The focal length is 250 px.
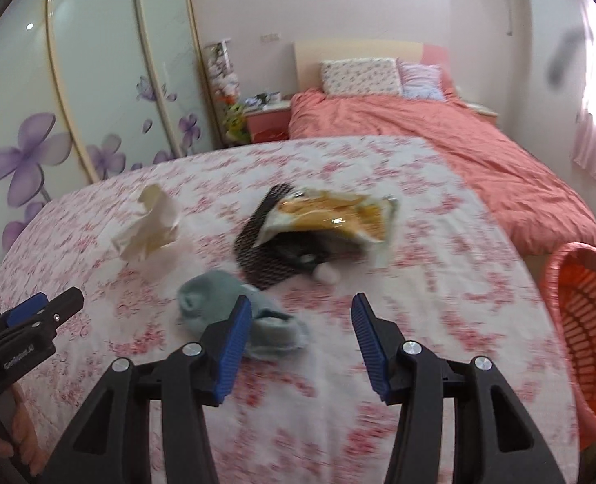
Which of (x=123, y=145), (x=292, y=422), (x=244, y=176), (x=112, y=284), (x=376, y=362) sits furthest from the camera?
(x=123, y=145)

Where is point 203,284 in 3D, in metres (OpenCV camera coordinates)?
(-0.077, 0.035, 0.192)

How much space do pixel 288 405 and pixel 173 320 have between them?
0.400 feet

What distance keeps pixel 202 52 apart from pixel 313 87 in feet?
3.729

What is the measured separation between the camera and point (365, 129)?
1189 mm

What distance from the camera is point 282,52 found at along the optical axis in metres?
1.820

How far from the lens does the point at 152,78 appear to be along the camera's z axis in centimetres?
122.5

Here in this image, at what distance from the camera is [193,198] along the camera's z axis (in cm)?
34.0

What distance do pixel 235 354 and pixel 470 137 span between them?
1568mm

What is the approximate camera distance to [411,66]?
5.482 ft

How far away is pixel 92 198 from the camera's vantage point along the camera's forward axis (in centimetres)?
43.9

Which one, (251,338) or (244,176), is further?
(244,176)

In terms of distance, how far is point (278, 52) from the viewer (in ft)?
5.963

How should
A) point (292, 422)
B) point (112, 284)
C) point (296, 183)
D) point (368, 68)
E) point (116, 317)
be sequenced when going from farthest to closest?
point (368, 68) > point (296, 183) > point (112, 284) > point (116, 317) > point (292, 422)

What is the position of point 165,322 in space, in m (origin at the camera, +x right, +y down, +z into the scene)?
(-0.116, 0.070, 0.190)

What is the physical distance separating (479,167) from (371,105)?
100.7 cm

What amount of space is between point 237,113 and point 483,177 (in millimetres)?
2019

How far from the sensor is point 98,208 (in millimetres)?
390

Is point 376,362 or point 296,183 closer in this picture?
point 376,362

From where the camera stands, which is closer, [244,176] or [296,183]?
[296,183]

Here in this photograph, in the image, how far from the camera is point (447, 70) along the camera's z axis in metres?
1.670

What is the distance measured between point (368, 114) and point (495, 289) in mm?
1555

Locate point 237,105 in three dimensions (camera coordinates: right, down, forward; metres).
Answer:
(-0.562, -1.255, 2.022)
